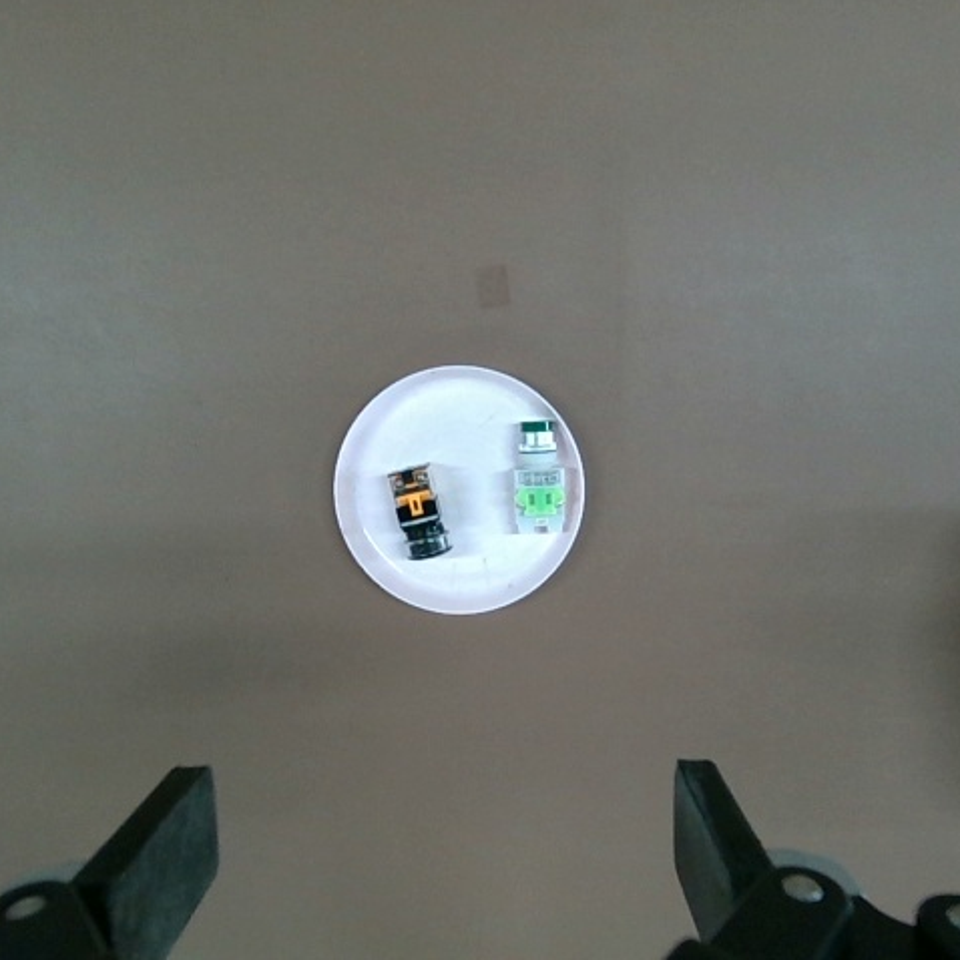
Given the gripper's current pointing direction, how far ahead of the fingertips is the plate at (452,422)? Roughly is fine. ~17 inches
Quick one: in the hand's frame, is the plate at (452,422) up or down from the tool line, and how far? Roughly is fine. 3 inches up
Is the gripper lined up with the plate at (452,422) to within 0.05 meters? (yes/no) No
